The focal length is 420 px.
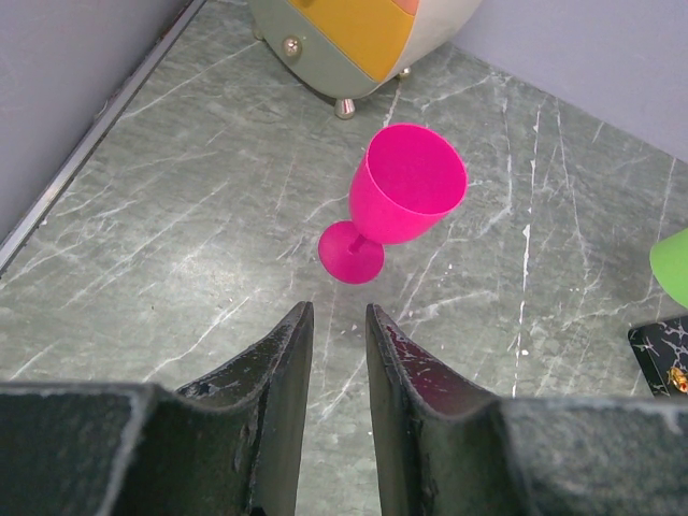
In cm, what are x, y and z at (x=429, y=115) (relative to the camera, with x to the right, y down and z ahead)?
(12.0, -20.2, 58.2)

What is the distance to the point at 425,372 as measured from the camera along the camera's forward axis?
0.09 meters

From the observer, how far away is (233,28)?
21.35 inches

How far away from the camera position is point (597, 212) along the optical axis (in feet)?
1.99

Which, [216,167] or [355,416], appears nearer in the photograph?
[355,416]

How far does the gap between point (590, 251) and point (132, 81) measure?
617 millimetres

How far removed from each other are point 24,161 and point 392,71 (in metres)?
0.37

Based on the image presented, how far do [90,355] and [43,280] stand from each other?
0.08 m

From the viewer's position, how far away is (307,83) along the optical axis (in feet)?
1.69

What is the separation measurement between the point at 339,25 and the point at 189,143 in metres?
0.20

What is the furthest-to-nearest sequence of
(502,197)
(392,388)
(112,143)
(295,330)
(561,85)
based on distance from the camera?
(561,85) → (502,197) → (112,143) → (295,330) → (392,388)

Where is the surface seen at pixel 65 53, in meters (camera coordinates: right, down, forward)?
(-0.256, -0.191, 0.383)

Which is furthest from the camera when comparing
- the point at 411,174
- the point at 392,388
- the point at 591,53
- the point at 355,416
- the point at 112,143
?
the point at 591,53

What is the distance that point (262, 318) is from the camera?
1.346 feet

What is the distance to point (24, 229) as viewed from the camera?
0.39 metres

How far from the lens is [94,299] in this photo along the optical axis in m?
0.37

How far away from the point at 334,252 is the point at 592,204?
0.41 meters

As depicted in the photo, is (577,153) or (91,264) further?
(577,153)

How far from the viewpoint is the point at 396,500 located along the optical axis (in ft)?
0.29

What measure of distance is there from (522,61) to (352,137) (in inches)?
13.30

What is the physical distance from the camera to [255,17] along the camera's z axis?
1.632 ft

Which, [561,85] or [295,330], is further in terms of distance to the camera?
[561,85]

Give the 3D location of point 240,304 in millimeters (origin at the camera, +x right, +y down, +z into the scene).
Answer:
(-100, 43, 409)
